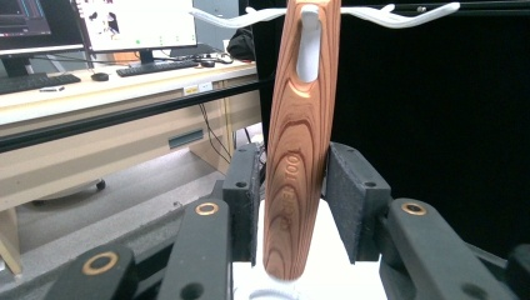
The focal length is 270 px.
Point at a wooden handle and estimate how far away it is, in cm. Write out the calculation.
Position in the image: (299, 144)
Opposite edges: (269, 135), (329, 142)
Span in the image = sqrt((329 - 269)**2 + (142 - 135)**2) = 60 px
Physical span ~ 2.2 cm
Distance = focal length * physical span / span in the image = 270 * 2.2 / 60 = 9.9 cm
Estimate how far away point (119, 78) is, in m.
1.334
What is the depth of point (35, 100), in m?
1.028
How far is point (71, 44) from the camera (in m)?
1.317
